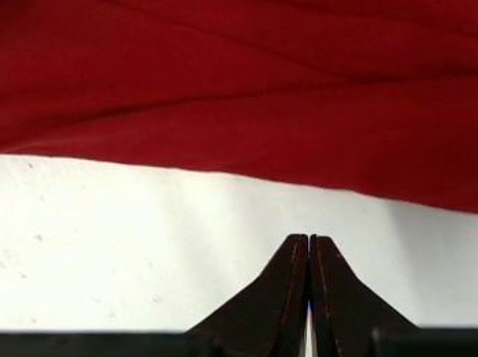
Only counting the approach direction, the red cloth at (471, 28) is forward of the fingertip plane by 67 millimetres.
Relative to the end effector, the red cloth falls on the right.
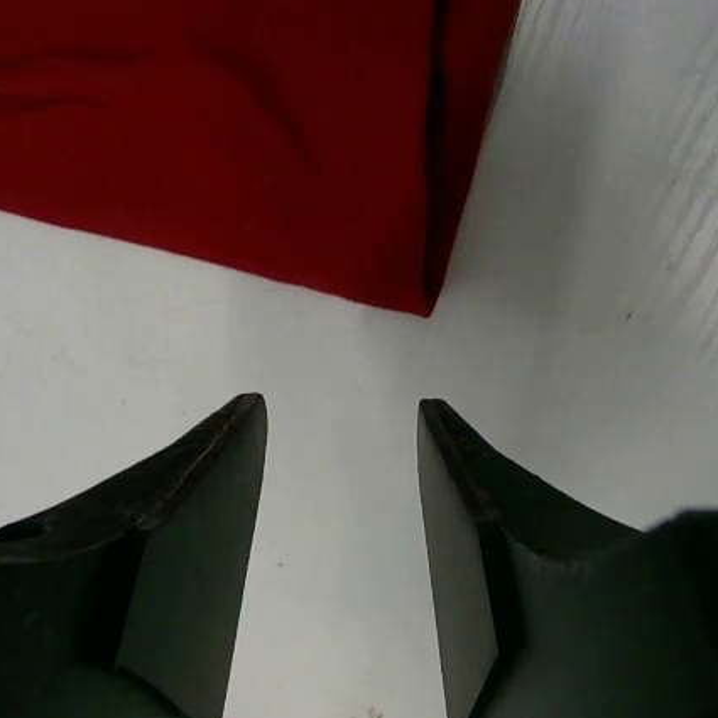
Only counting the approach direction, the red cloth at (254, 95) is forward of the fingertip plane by 72 millimetres.
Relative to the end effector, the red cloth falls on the left.
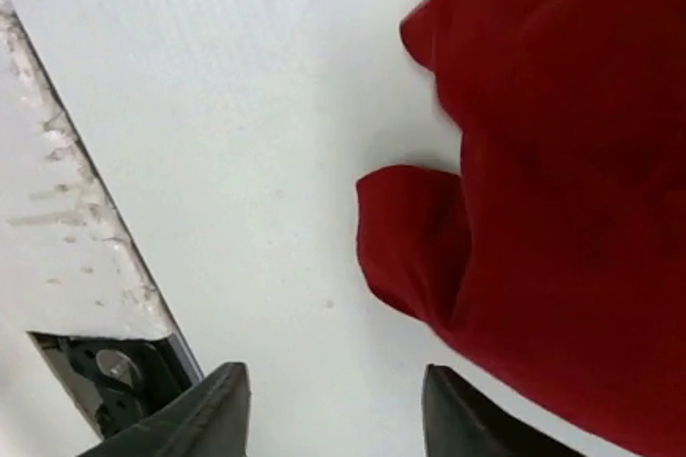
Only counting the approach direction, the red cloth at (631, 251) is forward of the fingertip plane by 50 millimetres.
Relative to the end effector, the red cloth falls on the right.
